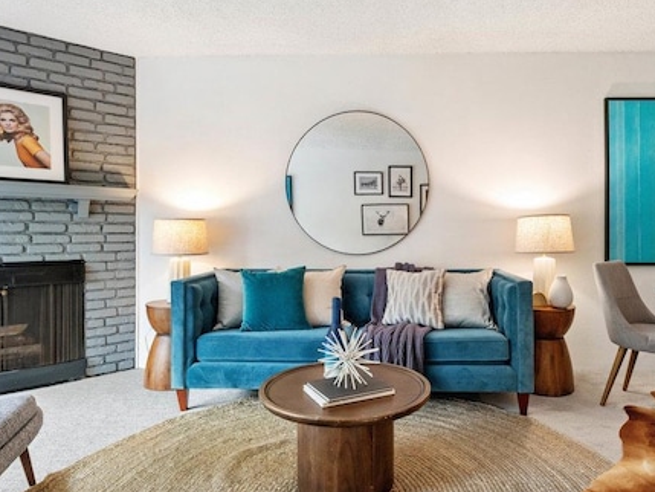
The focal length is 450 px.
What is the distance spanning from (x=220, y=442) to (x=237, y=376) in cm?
46

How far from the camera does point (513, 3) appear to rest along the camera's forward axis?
269 centimetres

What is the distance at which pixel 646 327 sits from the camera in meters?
2.66

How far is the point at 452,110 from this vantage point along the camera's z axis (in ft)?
11.7

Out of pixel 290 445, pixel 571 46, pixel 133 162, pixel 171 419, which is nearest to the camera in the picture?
pixel 290 445

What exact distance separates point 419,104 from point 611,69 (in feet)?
5.10

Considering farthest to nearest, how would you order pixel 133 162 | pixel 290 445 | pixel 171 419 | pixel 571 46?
pixel 133 162 > pixel 571 46 > pixel 171 419 > pixel 290 445

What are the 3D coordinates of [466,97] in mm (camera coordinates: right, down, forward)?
(1136, -1212, 3537)

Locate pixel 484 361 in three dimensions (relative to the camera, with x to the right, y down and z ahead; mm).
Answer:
(944, 685, 2634)

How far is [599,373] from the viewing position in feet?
10.9

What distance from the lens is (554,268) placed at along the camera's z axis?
3.29 metres

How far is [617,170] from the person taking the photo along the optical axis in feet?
11.0

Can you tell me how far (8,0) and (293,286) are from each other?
251 centimetres

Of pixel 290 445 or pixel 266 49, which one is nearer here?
pixel 290 445

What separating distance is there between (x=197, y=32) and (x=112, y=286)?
6.76 feet

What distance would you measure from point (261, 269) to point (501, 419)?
206cm

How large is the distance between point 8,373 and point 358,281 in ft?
8.20

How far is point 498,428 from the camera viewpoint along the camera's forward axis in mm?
2438

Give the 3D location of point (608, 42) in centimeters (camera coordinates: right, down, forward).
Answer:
(213, -154, 317)

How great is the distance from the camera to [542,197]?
348 cm

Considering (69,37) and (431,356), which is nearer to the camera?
(431,356)

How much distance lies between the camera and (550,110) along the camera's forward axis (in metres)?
3.44

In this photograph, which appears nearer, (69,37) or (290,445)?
(290,445)
